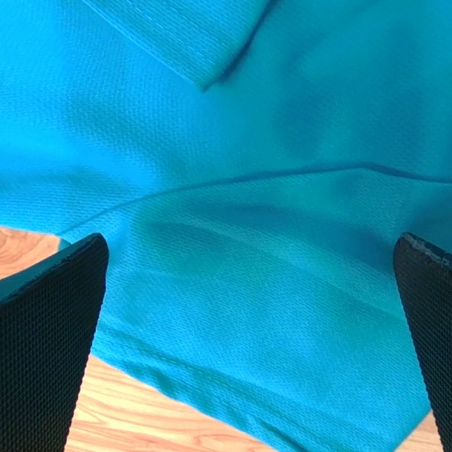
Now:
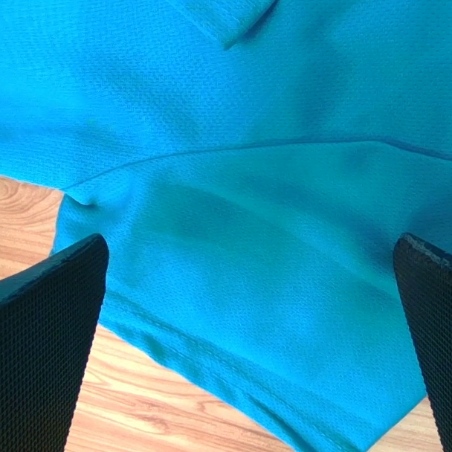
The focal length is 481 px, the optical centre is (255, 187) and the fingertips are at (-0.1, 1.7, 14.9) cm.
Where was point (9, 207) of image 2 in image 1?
out of view
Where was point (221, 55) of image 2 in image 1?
[200, 96]
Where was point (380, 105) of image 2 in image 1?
[360, 133]
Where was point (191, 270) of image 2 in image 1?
[191, 304]
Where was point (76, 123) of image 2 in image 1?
[66, 169]
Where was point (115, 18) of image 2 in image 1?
[96, 66]
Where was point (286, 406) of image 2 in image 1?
[298, 428]
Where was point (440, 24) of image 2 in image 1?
[409, 53]
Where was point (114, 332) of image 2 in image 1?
[122, 370]
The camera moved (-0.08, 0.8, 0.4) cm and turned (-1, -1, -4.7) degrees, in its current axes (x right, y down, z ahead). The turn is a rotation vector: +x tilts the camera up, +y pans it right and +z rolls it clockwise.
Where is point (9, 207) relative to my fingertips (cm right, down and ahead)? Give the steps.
Same point in image 1: out of view, so can't triangulate
Estimated depth ~ 20.0 cm
Right of the camera = (x - centre x) * depth / focal length = (9 - 255) * 20.0 / 481 = -10.2 cm
Down from the camera = (y - centre y) * depth / focal length = (207 - 187) * 20.0 / 481 = 0.8 cm
From the fingertips = (right, down, depth) - fingertips = (-10.2, 0.8, 20.0) - (-0.1, 1.7, 14.9) = (-10.1, -0.9, 5.1) cm
If I closed now, would that point be between the fingertips? no
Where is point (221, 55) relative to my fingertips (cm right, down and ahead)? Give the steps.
Same point in image 1: (200, 96)
Lens distortion: small
Without the rotation = (200, 96) rotated by (1, 1, 4.7) degrees = (216, 84)
Disparity in y = 84 - 55 = 29 px
Pixels from centre = 84 - 187 = -103 px
Depth = (focal length * move down - pixels from centre * move ahead) / disparity = (481 * 0.8 - (-103) * 0.4) / 29 = (384.8 - (-41.2)) / 29 = 426 / 29 = 14.7 cm
Right of the camera = (x - centre x) * depth / focal length = (221 - 255) * 14.7 / 481 = -1.0 cm
Down from the camera = (y - centre y) * depth / focal length = (55 - 187) * 14.7 / 481 = -4.0 cm
From the fingertips = (right, down, depth) - fingertips = (-1.0, -4.0, 14.7) - (-0.1, 1.7, 14.9) = (-0.9, -5.7, -0.2) cm
If I closed now, would that point be between the fingertips? no
